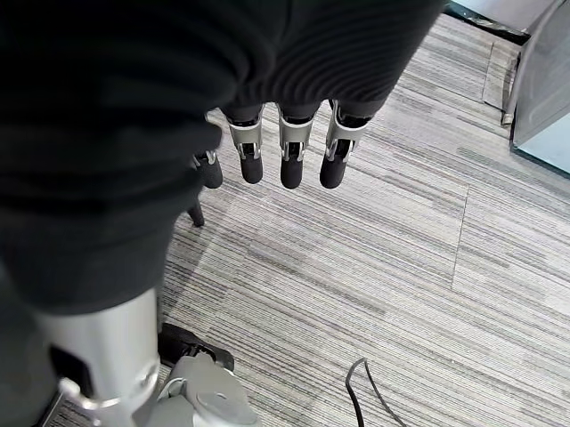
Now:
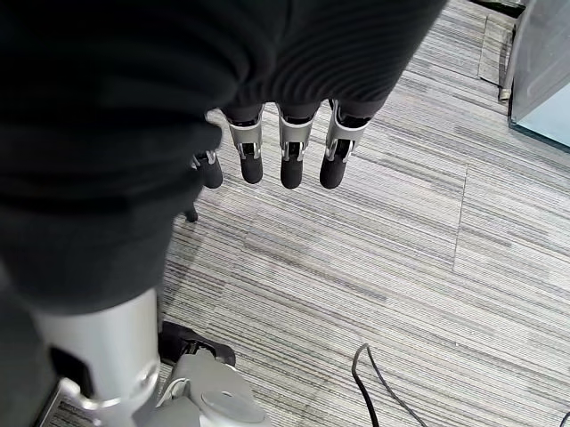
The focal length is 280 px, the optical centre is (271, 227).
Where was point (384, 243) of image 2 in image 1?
[384, 257]
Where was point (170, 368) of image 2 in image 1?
[169, 370]
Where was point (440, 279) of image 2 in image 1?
[438, 296]
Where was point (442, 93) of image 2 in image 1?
[446, 115]
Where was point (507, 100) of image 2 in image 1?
[509, 125]
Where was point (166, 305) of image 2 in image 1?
[169, 307]
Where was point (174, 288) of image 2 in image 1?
[177, 291]
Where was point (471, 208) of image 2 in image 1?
[471, 228]
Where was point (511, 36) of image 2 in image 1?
[516, 63]
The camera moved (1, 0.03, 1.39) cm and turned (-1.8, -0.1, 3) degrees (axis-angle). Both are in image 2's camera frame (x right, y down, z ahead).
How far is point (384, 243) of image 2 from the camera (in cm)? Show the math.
Match in image 1: (384, 257)
Lens distortion: small
Without the rotation = (384, 257) rotated by (1.8, 0.1, -3) degrees = (385, 242)
Disparity in x = 385 - 384 = 1 px, too small to triangulate
Depth by eye ~ 62.6 cm
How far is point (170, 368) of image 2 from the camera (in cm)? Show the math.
Match in image 1: (169, 370)
Lens distortion: small
Without the rotation = (169, 370) rotated by (1.8, 0.1, -3) degrees = (178, 364)
Disparity in x = 178 - 170 = 8 px, too small to triangulate
Depth by eye ~ 51.3 cm
